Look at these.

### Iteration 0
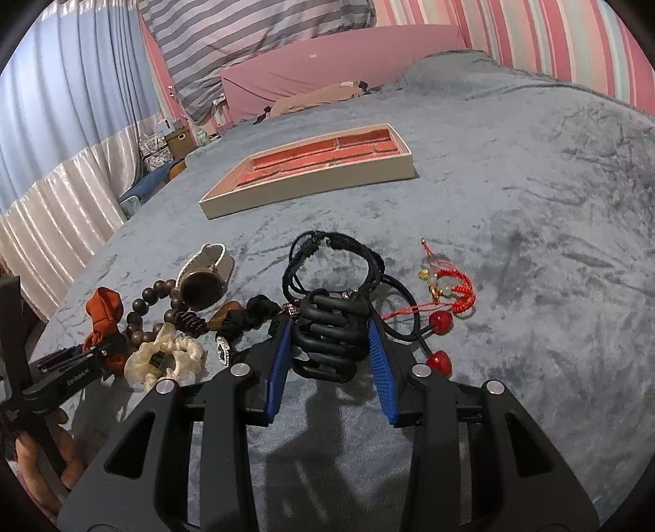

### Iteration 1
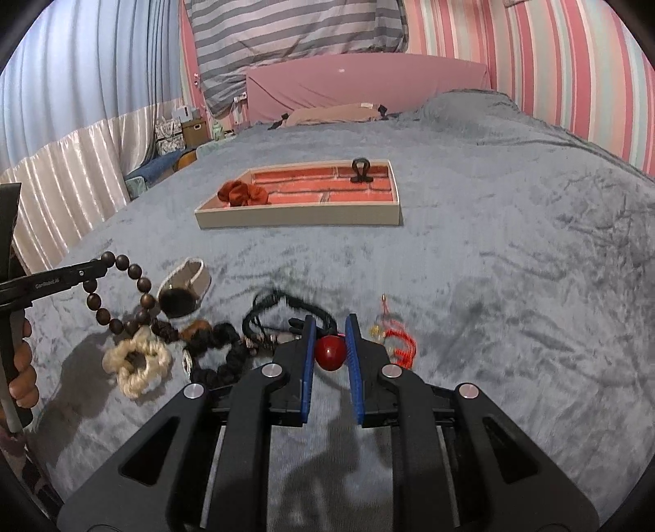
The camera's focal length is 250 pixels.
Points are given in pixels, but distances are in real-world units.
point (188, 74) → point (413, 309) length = 270.7 cm
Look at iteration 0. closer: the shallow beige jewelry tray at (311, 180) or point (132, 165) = the shallow beige jewelry tray at (311, 180)
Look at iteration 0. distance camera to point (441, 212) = 24.0 cm
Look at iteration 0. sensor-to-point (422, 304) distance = 17.0 cm
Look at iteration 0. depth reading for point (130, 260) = 37.4 cm
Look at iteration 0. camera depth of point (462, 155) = 33.9 cm
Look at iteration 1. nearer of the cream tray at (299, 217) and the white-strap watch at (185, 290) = the white-strap watch
